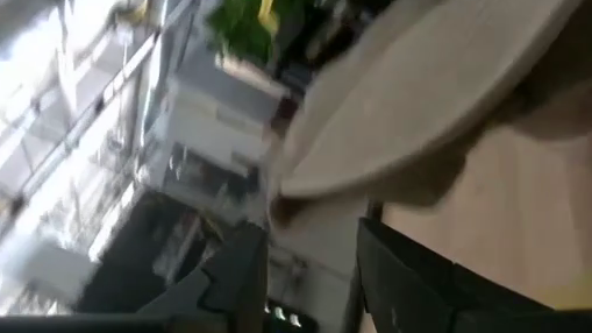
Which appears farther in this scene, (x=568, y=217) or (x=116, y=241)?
(x=116, y=241)

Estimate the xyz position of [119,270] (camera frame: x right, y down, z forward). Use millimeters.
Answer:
(-1338, 787, 2766)

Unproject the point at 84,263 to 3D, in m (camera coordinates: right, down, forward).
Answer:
(-1.987, 0.911, 3.407)

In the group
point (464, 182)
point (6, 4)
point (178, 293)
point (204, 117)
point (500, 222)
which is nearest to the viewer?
point (178, 293)

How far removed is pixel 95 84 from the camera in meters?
3.532

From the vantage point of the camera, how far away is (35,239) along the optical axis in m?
3.301

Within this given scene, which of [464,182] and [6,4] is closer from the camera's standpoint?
[464,182]

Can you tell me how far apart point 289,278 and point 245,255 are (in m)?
3.459

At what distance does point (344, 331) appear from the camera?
21.63 inches

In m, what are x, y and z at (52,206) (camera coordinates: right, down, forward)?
(-2.337, 0.386, 3.467)

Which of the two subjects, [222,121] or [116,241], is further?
[222,121]

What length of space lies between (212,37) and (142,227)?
8.538 feet

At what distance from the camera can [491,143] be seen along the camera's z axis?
0.488m

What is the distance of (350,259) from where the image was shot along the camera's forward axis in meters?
2.660

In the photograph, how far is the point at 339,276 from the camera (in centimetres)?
267.7

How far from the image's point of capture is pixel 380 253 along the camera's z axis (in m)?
0.088

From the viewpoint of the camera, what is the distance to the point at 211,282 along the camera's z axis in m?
0.067

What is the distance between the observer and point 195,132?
211.08 inches

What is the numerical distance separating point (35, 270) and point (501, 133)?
3896 mm

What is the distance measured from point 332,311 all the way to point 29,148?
2.943 m

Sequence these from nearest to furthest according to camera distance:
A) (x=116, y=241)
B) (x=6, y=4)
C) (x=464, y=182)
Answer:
(x=464, y=182)
(x=6, y=4)
(x=116, y=241)

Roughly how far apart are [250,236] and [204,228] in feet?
10.164

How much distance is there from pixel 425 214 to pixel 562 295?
231 millimetres
